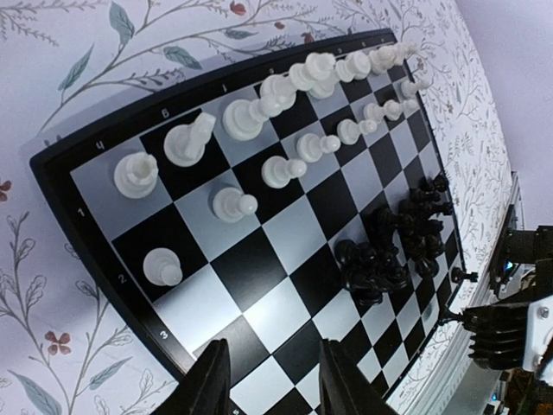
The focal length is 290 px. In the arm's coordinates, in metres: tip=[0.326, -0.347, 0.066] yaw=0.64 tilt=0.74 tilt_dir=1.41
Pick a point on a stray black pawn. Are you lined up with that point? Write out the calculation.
Stray black pawn: pixel (458, 276)
Going straight down, the gripper lands at: (223, 316)
Error right in the image ≈ 0.250 m
Error up in the image ≈ -0.018 m, after correcting for the viewing angle (in raw pixels, the point is above the landing spot)
Image right, in the arm's axes = (cos(yaw), sin(yaw)) = (cos(0.64), sin(0.64)) = (0.802, 0.597)
Image up, in the arm's axes = (-sin(yaw), cos(yaw)) = (-0.597, 0.802)
Move = error right * image right + error up * image up = 0.250 * (0.802, 0.597) + (-0.018) * (-0.597, 0.802) = (0.211, 0.135) m
New position = tip + move = (0.326, -0.347) + (0.211, 0.135) = (0.537, -0.212) m
Length of the move = sqrt(0.211^2 + 0.135^2) = 0.250 m
Lined up (within 0.02 m)? 0.250 >= 0.02, so no
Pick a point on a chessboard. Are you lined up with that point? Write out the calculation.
Chessboard: pixel (260, 287)
Going straight down, the gripper lands at: (223, 316)
Error right in the image ≈ 0.020 m
Error up in the image ≈ 0.011 m
Image right, in the arm's axes = (cos(yaw), sin(yaw)) = (cos(0.64), sin(0.64)) = (0.802, 0.597)
Image up, in the arm's axes = (-sin(yaw), cos(yaw)) = (-0.597, 0.802)
Move = error right * image right + error up * image up = 0.020 * (0.802, 0.597) + 0.011 * (-0.597, 0.802) = (0.009, 0.021) m
New position = tip + move = (0.326, -0.347) + (0.009, 0.021) = (0.335, -0.326) m
Length of the move = sqrt(0.009^2 + 0.021^2) = 0.023 m
Lined up (within 0.02 m)? 0.023 >= 0.02, so no
